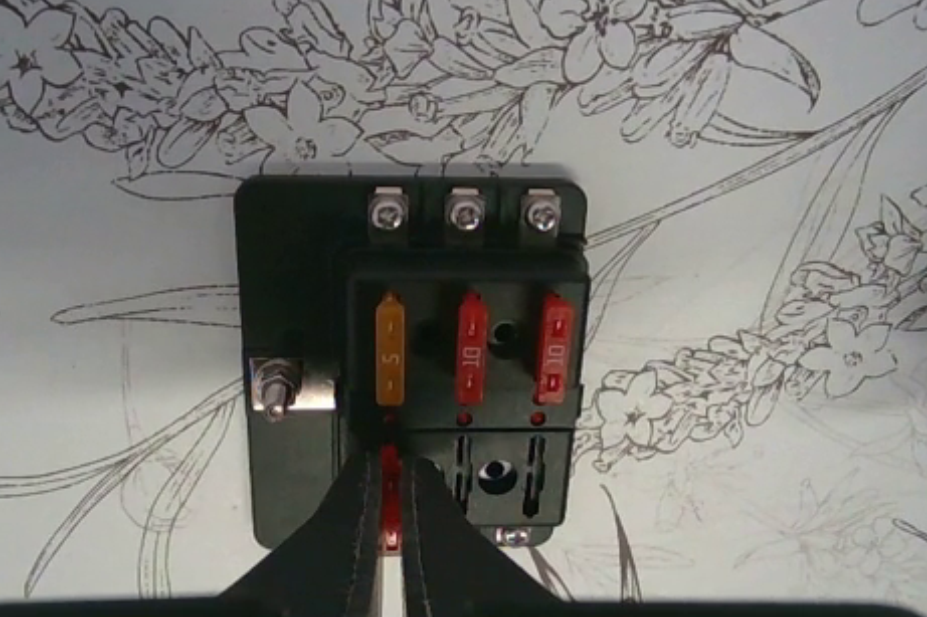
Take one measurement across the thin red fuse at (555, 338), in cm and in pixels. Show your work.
True size: about 2.1 cm
Opposite edges: (549, 402), (560, 298)
Apparent size = sqrt((560 - 549)^2 + (402 - 298)^2) = 105 px
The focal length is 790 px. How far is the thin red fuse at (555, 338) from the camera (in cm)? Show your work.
Depth = focal length * true size / apparent size = 790 * 2.1 / 105 = 15.8 cm
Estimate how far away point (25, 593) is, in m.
0.191
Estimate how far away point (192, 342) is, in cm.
17.0
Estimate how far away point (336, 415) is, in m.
0.172
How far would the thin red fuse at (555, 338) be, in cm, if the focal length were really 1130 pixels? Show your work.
Depth = focal length * true size / apparent size = 1130 * 2.1 / 105 = 22.6 cm
